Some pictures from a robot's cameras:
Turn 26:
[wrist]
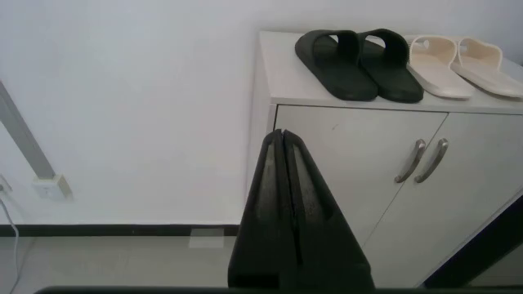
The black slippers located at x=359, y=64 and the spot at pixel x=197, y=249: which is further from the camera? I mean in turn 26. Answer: spot at pixel x=197, y=249
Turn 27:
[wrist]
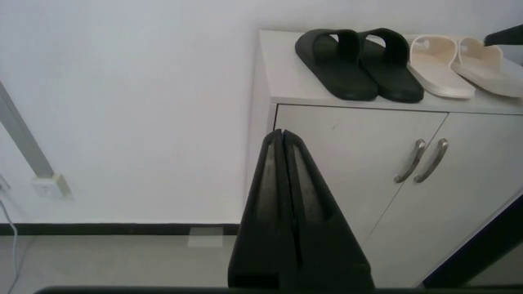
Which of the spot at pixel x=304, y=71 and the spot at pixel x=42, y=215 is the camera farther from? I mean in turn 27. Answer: spot at pixel x=42, y=215
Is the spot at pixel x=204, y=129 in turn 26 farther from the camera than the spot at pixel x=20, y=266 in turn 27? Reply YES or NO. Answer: NO
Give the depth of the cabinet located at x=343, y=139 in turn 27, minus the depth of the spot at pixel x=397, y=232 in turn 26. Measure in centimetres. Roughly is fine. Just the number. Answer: -18
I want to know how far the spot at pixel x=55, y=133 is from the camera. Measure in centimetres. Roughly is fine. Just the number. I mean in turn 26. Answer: 62
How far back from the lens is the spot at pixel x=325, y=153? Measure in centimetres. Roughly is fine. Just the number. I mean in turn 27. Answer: 37
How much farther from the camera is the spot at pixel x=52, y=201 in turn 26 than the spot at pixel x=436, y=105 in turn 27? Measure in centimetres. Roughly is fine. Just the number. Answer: 43
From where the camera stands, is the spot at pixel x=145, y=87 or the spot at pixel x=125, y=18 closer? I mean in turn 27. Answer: spot at pixel x=125, y=18
